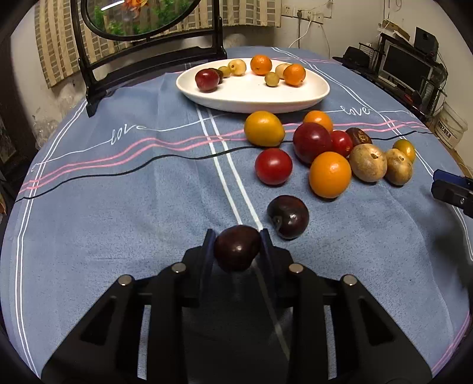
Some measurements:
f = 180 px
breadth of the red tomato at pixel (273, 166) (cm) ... 3
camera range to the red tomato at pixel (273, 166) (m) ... 0.14
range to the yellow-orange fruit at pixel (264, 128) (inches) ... 7
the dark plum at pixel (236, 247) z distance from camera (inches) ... 4
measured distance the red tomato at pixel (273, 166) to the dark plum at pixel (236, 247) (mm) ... 72
